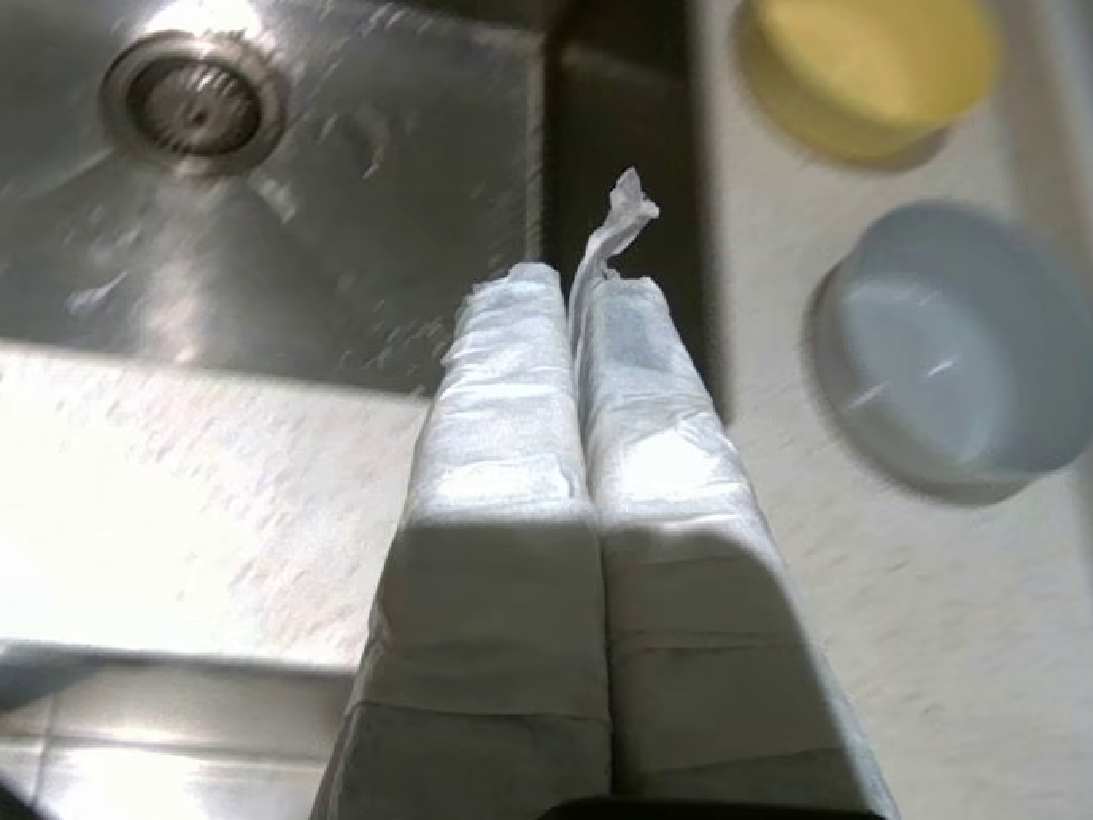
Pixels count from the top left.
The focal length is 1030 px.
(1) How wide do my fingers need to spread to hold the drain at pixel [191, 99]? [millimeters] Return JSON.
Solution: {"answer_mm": 113}
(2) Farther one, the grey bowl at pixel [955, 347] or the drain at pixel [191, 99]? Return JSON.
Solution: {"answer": "drain"}
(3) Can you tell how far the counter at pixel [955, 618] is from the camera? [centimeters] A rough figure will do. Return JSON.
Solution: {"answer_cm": 38}
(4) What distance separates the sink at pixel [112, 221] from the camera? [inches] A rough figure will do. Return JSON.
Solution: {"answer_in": 24}
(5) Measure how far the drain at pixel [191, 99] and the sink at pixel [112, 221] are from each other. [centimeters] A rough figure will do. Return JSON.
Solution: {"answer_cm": 10}
